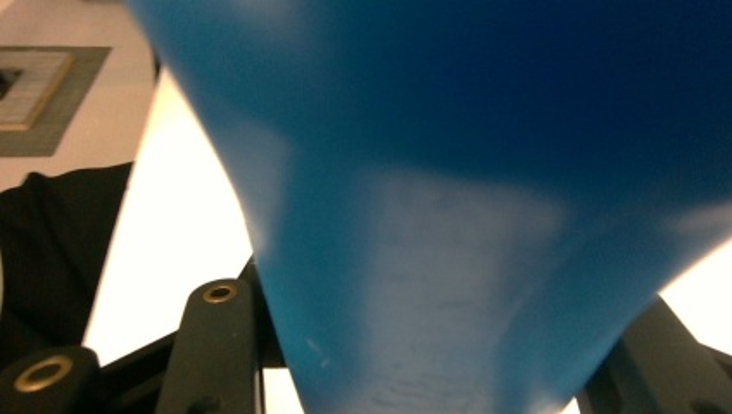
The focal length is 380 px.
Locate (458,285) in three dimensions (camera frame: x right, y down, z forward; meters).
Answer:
(0.013, 0.011, 0.054)

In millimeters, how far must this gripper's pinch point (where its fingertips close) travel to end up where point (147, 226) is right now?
229

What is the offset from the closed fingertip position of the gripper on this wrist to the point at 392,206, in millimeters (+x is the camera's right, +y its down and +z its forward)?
(-5, -7, -65)

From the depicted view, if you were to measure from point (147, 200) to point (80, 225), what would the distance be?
0.14 m

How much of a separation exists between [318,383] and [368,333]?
0.02 metres

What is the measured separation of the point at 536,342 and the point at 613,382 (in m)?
0.02

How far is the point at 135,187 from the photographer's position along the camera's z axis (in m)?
0.29

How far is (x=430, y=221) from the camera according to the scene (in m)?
0.05

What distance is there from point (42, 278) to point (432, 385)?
0.39m

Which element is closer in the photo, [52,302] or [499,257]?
[499,257]

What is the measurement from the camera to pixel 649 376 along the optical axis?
2.30 inches

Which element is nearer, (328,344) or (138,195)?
(328,344)

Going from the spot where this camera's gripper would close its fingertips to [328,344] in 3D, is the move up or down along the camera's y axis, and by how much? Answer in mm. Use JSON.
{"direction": "down", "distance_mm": 18}

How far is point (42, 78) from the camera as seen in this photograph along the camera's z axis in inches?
52.10

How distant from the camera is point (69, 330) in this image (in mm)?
312

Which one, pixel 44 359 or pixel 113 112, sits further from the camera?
pixel 113 112

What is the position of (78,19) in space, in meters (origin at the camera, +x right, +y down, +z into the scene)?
(-1.239, -0.808, 1.609)

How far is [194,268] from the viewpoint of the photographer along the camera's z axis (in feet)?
0.83

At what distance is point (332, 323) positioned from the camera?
64 millimetres

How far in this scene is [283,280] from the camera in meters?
0.06

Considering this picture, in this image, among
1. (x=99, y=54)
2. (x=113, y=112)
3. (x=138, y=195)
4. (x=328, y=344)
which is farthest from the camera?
(x=99, y=54)

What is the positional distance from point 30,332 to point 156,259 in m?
0.15

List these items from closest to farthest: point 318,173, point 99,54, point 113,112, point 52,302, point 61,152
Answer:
1. point 318,173
2. point 52,302
3. point 61,152
4. point 113,112
5. point 99,54

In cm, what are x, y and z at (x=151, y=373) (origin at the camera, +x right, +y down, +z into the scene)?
(-4.0, 3.2, 7.0)

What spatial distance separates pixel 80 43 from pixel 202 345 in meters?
1.94

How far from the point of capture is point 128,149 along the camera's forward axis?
1.17m

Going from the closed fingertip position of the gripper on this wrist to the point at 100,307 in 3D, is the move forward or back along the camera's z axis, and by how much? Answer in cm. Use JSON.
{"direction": "forward", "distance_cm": 12.0}
